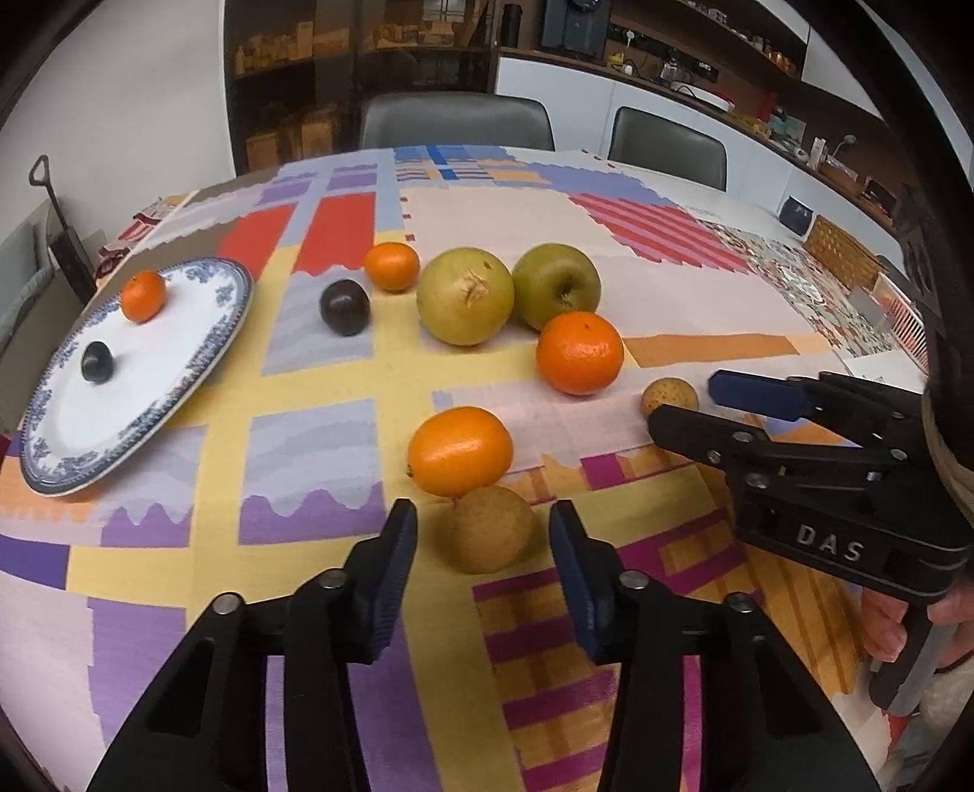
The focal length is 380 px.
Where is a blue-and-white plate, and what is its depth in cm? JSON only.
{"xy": [167, 361], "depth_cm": 16.4}
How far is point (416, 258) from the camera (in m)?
0.206
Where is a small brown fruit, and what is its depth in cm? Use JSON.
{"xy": [492, 523], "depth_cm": 10.9}
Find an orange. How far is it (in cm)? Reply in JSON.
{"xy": [579, 353], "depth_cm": 15.3}
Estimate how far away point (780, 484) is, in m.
0.074
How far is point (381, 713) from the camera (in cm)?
8.7
